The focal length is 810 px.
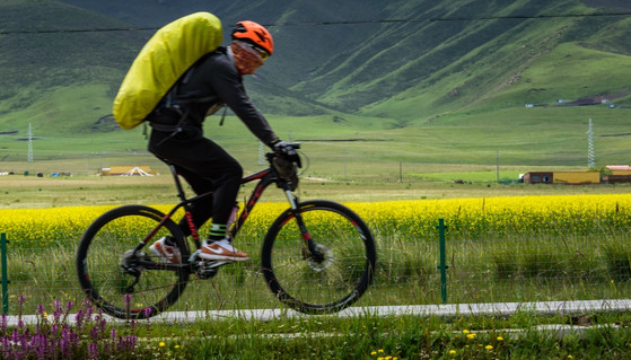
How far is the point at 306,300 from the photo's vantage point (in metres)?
6.34

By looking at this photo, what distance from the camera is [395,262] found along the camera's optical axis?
967 centimetres

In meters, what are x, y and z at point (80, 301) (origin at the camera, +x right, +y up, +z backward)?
(-2.23, -1.16, -7.73)

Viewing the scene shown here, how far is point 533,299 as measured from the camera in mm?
7511

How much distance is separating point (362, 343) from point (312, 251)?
0.84 meters

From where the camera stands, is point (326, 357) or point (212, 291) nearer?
point (326, 357)

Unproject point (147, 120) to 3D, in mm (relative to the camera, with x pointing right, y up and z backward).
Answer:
(-1241, 441, -6015)

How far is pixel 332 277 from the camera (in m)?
6.19

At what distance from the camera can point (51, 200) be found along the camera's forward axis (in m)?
69.6

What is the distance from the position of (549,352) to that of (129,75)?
11.8ft

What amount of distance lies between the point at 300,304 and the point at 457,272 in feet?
13.9

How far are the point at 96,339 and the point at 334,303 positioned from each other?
1.74 meters

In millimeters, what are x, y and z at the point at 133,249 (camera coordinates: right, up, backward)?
(-1403, -541, -6285)

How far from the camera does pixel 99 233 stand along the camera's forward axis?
6.29 metres

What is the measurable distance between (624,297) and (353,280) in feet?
9.10

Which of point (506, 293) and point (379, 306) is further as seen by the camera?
point (506, 293)

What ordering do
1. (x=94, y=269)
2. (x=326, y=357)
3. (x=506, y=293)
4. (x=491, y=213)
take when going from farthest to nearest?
(x=491, y=213), (x=506, y=293), (x=94, y=269), (x=326, y=357)

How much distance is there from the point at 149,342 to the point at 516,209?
543 inches

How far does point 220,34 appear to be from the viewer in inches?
228

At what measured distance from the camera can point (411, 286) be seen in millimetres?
8613

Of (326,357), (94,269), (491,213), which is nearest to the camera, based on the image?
(326,357)

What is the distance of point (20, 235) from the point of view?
1415 centimetres
